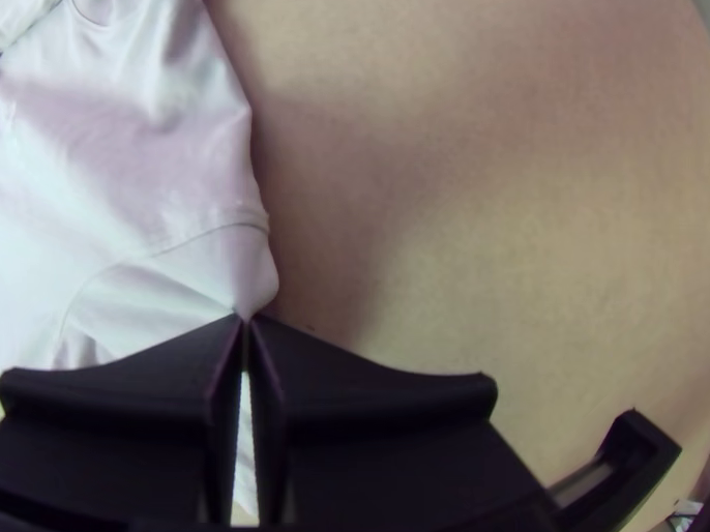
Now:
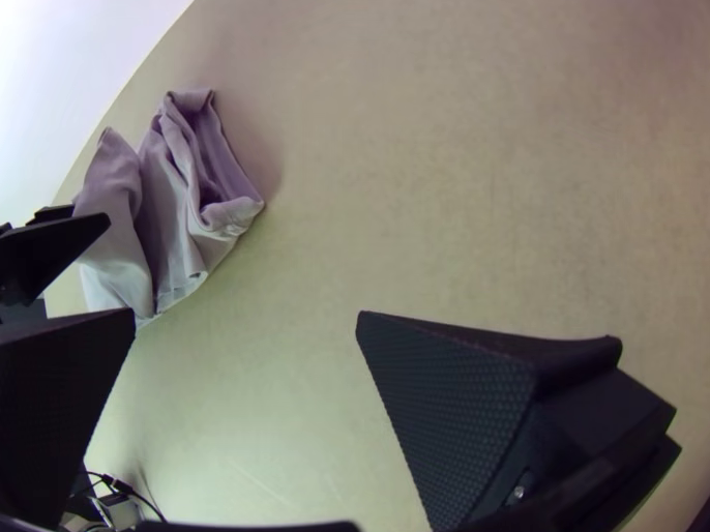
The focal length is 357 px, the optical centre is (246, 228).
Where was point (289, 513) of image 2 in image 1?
hidden
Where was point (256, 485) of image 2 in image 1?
hidden
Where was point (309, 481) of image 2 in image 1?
hidden
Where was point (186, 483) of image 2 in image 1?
hidden
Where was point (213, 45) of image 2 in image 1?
out of view
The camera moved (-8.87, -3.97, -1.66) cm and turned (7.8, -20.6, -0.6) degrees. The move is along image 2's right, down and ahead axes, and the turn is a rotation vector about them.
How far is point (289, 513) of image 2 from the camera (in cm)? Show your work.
In image 1: hidden, so can't triangulate
Estimated depth ≈ 25.2 cm
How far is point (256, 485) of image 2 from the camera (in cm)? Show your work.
In image 1: hidden, so can't triangulate
Estimated depth ≈ 28.3 cm
